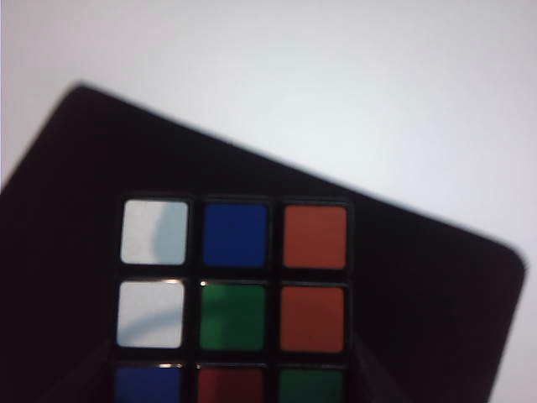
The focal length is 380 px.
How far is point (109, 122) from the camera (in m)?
0.311
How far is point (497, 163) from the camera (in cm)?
26.6
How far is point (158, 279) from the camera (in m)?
0.094
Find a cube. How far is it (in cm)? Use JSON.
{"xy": [233, 294], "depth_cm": 9.4}
